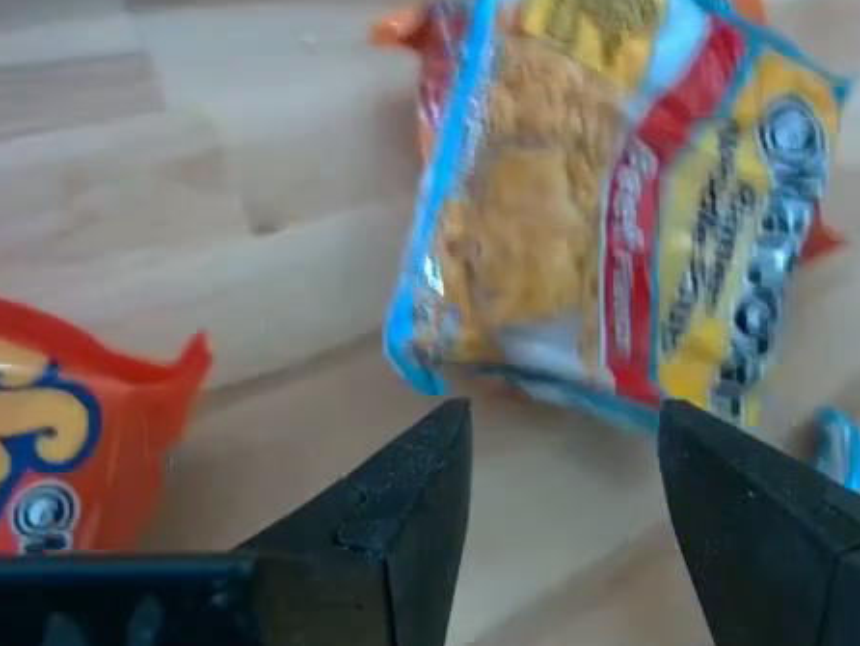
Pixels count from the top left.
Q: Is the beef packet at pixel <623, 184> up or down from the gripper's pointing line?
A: up
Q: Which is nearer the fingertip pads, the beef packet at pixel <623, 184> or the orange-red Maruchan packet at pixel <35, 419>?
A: beef packet
